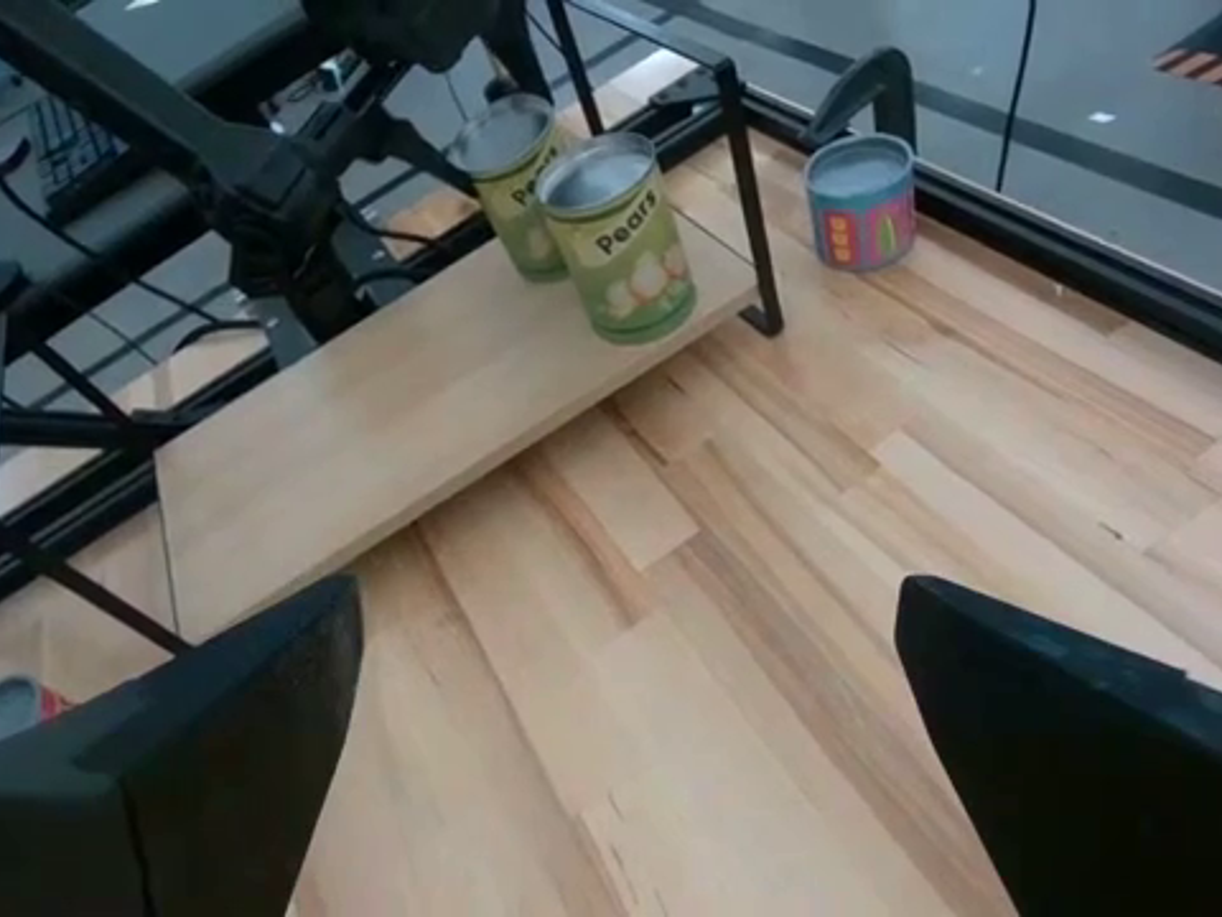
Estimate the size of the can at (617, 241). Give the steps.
Physical size ≈ 11.4 cm
Edge pixels: (587, 142), (648, 339)
Apparent size = sqrt((648 - 587)^2 + (339 - 142)^2) = 206 px
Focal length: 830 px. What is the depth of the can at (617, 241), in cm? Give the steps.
Distance = focal length * physical size / apparent size = 830 * 11.4 / 206 = 45.9 cm
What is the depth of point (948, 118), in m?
1.934
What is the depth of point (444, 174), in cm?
49.4
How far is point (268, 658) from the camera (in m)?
0.080
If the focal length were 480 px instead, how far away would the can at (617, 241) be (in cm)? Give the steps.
Distance = focal length * physical size / apparent size = 480 * 11.4 / 206 = 26.6 cm
